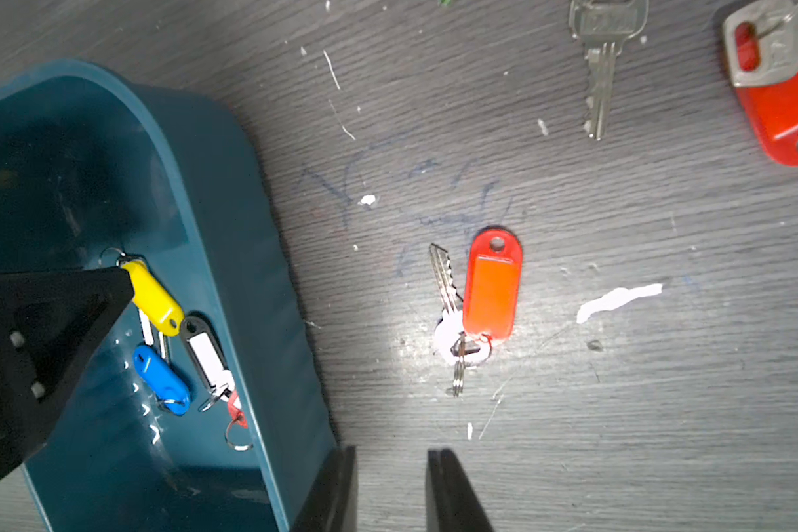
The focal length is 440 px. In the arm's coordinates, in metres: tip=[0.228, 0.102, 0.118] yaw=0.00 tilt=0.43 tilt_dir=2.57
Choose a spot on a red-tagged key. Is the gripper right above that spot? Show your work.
Red-tagged key: at (491, 285)
Going straight down, the gripper lands at: (495, 287)
Error right in the image ~ -0.002 m
Error up in the image ~ 0.000 m
Image right, in the arm's axes = (cos(yaw), sin(yaw)) = (cos(0.00), sin(0.00)) = (1.000, 0.000)
Image up, in the arm's axes = (-sin(yaw), cos(yaw)) = (0.000, 1.000)
Move = error right * image right + error up * image up = -0.002 * (1.000, 0.000) + 0.000 * (0.000, 1.000) = (-0.002, 0.000) m
Target = tip + move = (0.228, 0.102) + (-0.002, 0.000) = (0.226, 0.102) m
Length of the move = sqrt((-0.002)**2 + 0.000**2) = 0.002 m
Lined up (within 0.02 m)? 0.002 < 0.02, so yes
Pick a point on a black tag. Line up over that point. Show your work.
Black tag: at (204, 354)
Going straight down, the gripper lands at: (495, 287)
Error right in the image ~ -0.161 m
Error up in the image ~ -0.059 m
Image right, in the arm's axes = (cos(yaw), sin(yaw)) = (cos(0.00), sin(0.00)) = (1.000, 0.000)
Image up, in the arm's axes = (-sin(yaw), cos(yaw)) = (0.000, 1.000)
Move = error right * image right + error up * image up = -0.161 * (1.000, 0.000) + (-0.059) * (0.000, 1.000) = (-0.161, -0.059) m
Target = tip + move = (0.228, 0.102) + (-0.161, -0.059) = (0.067, 0.043) m
Length of the move = sqrt((-0.161)**2 + (-0.059)**2) = 0.171 m
Lined up already (within 0.02 m)? 0.171 >= 0.02, so no
